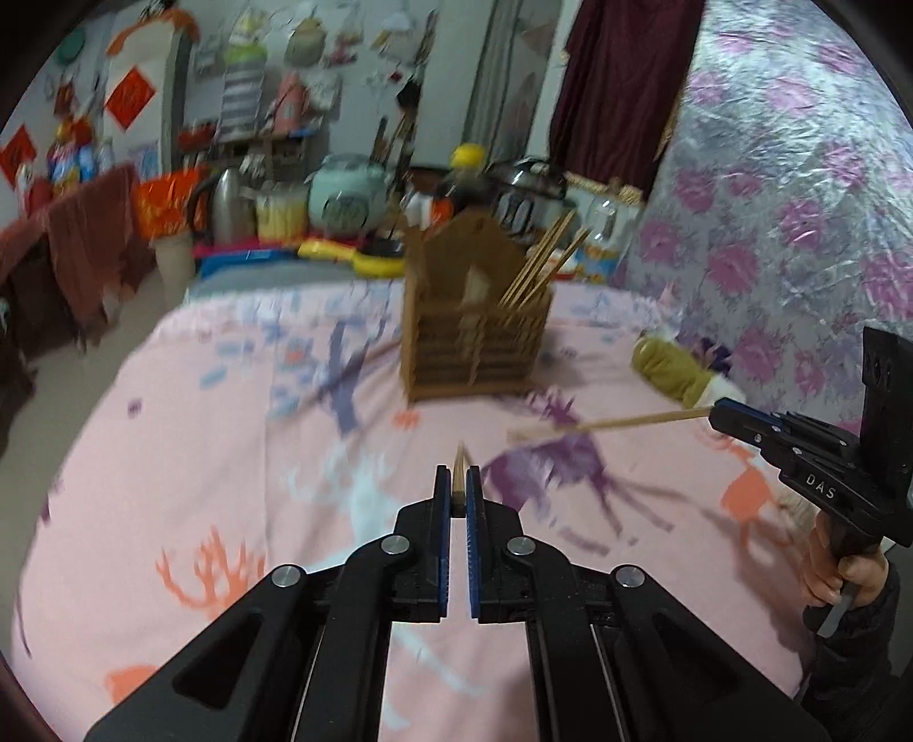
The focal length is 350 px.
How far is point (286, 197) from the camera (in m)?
0.736
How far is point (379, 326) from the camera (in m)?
0.486
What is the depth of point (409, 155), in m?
1.859
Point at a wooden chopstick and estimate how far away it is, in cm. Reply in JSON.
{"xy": [521, 434], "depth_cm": 35.7}
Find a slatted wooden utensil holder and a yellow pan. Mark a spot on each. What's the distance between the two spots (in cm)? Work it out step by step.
Slatted wooden utensil holder: at (464, 346), depth ≈ 34.9 cm
Yellow pan: at (378, 258), depth ≈ 64.9 cm
Difference across the image ≈ 27.0 cm
Depth difference = 64.9 - 34.9 = 30.0 cm
Total distance = √(difference across the image² + depth difference²) = √(27.0² + 30.0²) = 40.4 cm
